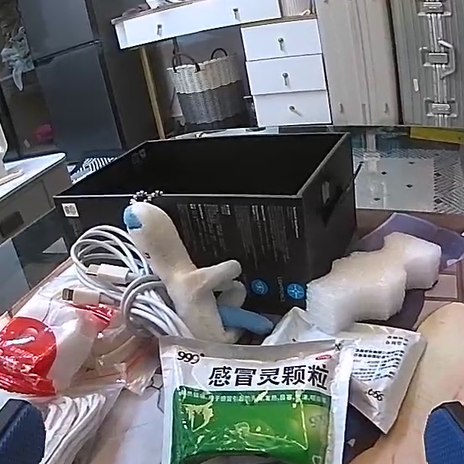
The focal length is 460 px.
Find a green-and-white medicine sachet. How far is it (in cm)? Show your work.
Pixel: (236, 403)
Edges: (164, 420), (345, 423)
Span in pixels = sqrt((345 - 164)**2 + (423 - 420)**2) = 181 px
Physical span ~ 7.3 cm
Depth = focal length * physical span / span in pixels = 460 * 7.3 / 181 = 18.6 cm
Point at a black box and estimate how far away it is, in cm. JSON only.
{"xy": [270, 203], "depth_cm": 22.8}
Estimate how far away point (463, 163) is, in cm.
45.7
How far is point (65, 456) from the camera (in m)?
0.18
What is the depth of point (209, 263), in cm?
26.7
